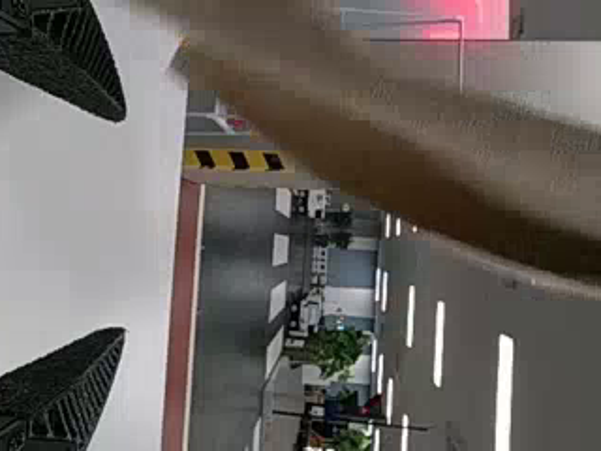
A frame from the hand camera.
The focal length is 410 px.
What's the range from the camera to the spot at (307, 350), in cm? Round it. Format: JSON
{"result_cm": 890}
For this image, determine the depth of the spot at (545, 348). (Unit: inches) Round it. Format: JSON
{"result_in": 126}
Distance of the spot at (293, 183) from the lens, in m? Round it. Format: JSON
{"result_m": 2.62}
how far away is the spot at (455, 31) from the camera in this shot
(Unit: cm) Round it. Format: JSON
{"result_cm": 213}
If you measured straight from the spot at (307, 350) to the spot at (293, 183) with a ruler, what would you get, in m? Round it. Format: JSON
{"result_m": 6.96}
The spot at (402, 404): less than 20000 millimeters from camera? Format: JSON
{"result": true}
